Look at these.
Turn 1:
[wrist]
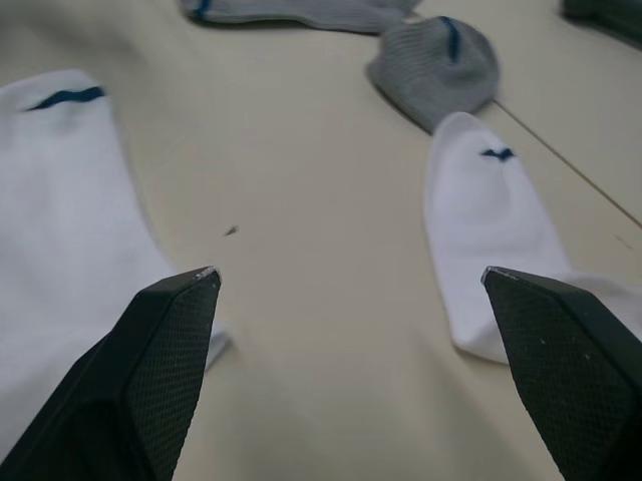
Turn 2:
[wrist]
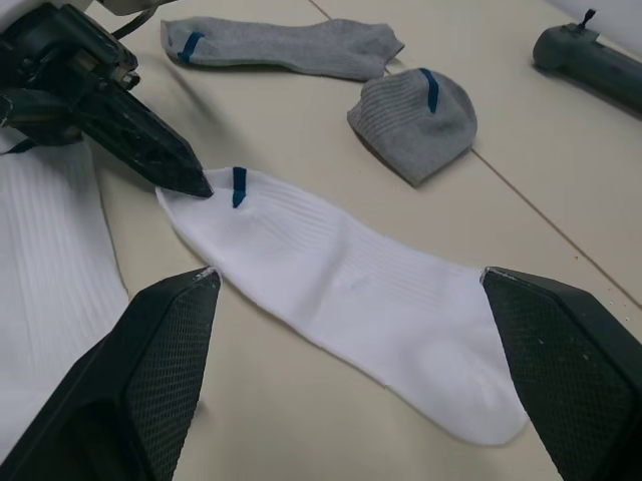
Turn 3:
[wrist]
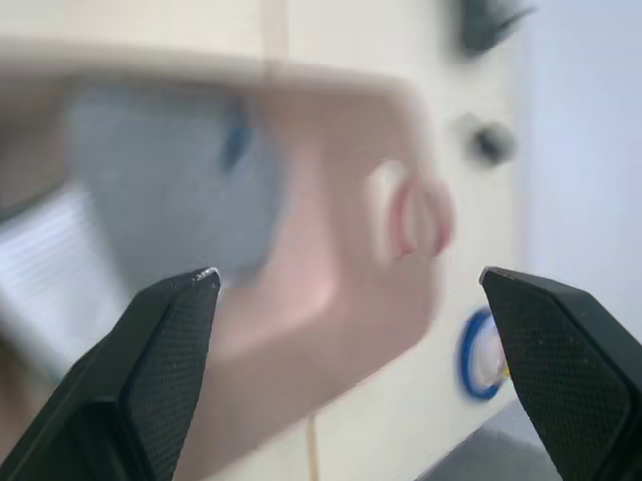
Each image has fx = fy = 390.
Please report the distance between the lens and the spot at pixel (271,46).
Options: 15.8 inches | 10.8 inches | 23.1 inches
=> 10.8 inches
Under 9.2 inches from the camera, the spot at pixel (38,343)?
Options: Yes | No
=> Yes
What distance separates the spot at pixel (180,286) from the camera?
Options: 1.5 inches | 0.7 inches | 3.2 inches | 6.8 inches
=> 3.2 inches
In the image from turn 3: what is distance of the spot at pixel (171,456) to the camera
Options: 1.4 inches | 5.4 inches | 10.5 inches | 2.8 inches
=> 2.8 inches
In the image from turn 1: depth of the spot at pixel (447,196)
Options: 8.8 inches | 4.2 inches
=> 8.8 inches
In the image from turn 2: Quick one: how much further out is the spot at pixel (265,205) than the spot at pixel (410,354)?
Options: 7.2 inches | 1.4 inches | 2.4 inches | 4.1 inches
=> 1.4 inches
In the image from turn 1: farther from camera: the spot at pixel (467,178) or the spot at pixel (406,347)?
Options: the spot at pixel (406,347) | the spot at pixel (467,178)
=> the spot at pixel (467,178)
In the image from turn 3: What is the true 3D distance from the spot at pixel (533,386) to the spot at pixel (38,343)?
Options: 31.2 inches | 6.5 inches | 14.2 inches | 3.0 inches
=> 6.5 inches
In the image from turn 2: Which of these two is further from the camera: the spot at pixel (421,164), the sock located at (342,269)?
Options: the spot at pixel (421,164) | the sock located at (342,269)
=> the spot at pixel (421,164)
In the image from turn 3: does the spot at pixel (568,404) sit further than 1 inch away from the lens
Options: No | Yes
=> Yes
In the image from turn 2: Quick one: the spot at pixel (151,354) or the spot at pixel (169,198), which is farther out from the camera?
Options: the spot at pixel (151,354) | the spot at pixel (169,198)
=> the spot at pixel (169,198)
